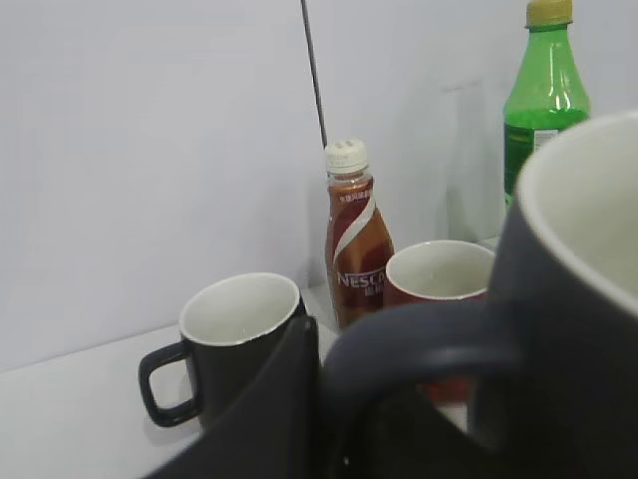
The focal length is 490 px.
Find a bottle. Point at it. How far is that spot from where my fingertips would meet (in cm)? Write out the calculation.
Where the fingertips would meet: pixel (330, 367), depth ≈ 12.0 cm
Bottle: pixel (360, 248), depth ≈ 37.7 cm
Forward = object depth - fingertip depth = 37.7 - 12.0 = 25.7 cm
Right of the fingertips ≈ 2.9 cm
Down from the fingertips ≈ -1.5 cm
Distance = sqrt(forward^2 + right^2 + down^2) = sqrt(25.7^2 + 2.9^2 + (-1.5)^2) = 25.9 cm
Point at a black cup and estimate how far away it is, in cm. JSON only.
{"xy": [233, 323], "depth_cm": 35.2}
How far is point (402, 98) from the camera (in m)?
0.46
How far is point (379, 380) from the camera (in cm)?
8.1
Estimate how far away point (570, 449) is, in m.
0.07
